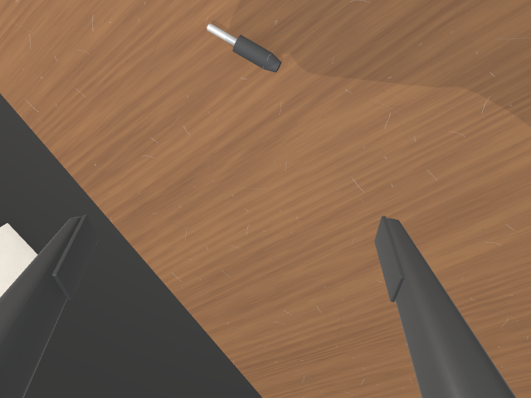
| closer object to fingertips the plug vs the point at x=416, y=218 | the plug |
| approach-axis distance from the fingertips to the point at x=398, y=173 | 10 centimetres |
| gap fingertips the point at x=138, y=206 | 18 centimetres |
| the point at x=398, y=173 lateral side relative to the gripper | right |
